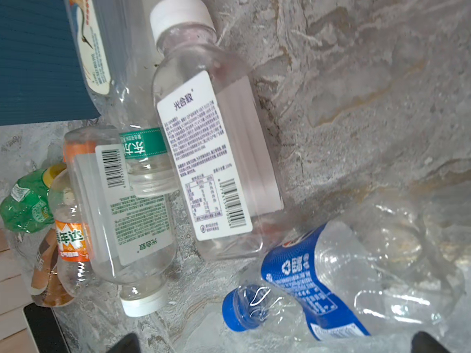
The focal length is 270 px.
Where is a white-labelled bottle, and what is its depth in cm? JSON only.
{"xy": [206, 101], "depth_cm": 16.3}
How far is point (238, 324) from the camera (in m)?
0.203
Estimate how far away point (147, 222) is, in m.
0.244
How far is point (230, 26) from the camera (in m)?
0.192
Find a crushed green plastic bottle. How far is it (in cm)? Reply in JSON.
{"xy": [24, 210], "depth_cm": 39.1}
